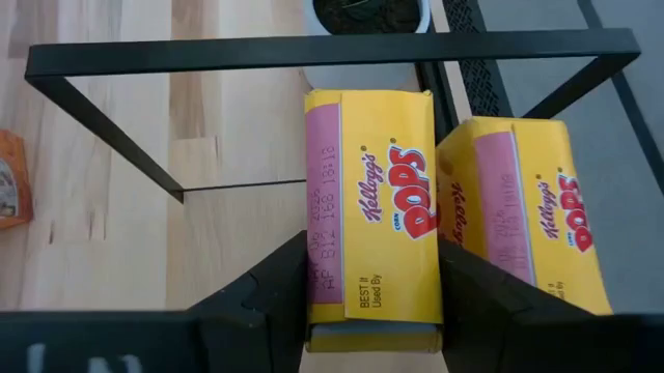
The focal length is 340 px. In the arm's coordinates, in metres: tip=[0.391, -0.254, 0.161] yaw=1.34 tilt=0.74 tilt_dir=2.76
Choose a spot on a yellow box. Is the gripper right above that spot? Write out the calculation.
Yellow box: at (368, 222)
Spot straight below the gripper: (366, 244)
Error right in the picture ≈ -0.005 m
Error up in the picture ≈ 0.001 m
Picture right, in the arm's axes = (cos(yaw), sin(yaw)) = (cos(1.34), sin(1.34)) = (0.229, 0.973)
Picture up, in the arm's axes = (-sin(yaw), cos(yaw)) = (-0.973, 0.229)
Move = error right × picture right + error up × picture up = -0.005 × (0.229, 0.973) + 0.001 × (-0.973, 0.229) = (-0.002, -0.005) m
Goal = tip + move = (0.391, -0.254) + (-0.002, -0.005) = (0.389, -0.259) m
Length of the move = √((-0.002)² + (-0.005)²) = 0.005 m
Lined up (within 0.02 m)? 0.005 < 0.02, so yes
